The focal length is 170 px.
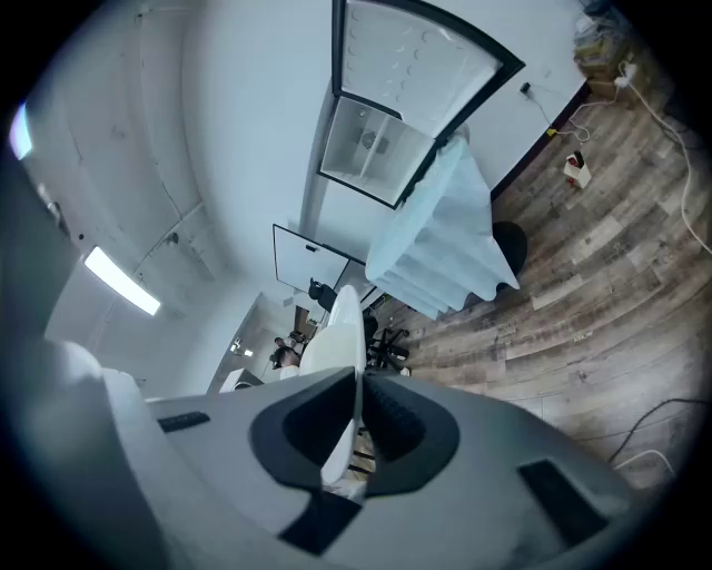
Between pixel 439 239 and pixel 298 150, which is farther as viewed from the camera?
pixel 298 150

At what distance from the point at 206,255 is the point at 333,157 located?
114.82 inches

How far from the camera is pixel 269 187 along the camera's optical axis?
1.41 meters

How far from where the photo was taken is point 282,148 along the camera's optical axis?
3.550 feet

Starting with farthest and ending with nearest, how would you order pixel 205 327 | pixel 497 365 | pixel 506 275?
pixel 205 327, pixel 497 365, pixel 506 275

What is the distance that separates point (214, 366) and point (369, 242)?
11.115ft

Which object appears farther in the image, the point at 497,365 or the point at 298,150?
the point at 298,150

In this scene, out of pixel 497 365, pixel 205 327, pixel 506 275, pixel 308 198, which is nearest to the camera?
pixel 506 275

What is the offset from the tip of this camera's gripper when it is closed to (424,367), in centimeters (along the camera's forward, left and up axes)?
(102.5, -50.9, -58.6)

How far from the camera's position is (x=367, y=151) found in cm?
77.2

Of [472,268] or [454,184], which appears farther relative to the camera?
[472,268]

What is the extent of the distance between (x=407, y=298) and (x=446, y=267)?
289 mm

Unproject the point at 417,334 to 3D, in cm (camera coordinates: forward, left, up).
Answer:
(140.1, -53.3, -45.8)

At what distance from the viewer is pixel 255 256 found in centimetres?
245.8

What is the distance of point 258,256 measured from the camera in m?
2.44

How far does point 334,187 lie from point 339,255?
2.170 feet

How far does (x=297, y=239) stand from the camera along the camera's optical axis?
1.68 m

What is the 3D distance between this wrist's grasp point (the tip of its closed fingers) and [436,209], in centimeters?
48.3

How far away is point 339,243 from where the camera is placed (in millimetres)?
1973

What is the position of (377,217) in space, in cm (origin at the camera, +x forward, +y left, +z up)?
(157.0, -19.9, 63.2)

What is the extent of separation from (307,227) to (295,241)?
10.98 inches

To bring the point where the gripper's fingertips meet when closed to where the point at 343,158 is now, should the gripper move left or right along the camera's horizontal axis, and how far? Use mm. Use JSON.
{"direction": "left", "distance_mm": 72}

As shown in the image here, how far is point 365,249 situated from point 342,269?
36.5 centimetres

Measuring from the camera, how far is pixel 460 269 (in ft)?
1.71

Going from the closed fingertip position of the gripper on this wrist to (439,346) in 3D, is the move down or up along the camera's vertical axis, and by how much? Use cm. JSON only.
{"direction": "down", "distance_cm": 40.6}

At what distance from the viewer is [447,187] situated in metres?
0.40

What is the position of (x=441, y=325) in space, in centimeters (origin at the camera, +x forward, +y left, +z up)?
(117.3, -63.3, -32.5)
